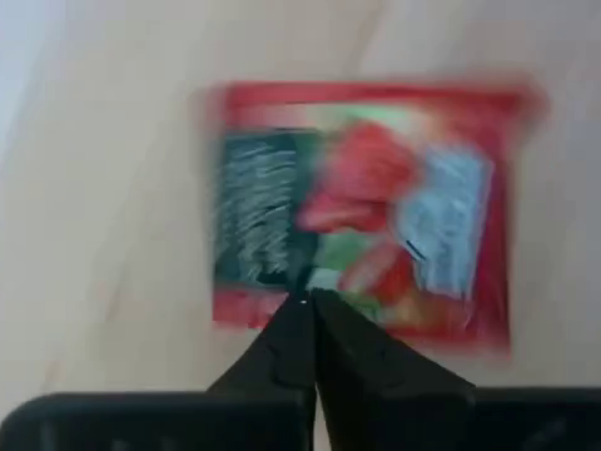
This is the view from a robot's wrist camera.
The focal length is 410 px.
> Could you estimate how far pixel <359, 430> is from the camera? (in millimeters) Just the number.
65
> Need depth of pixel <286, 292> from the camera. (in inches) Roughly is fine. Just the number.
4
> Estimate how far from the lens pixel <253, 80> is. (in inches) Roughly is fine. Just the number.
4
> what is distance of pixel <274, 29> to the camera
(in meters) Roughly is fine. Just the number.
0.10
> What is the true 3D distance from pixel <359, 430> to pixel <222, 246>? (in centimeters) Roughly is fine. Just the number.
6
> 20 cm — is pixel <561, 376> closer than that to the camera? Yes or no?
yes
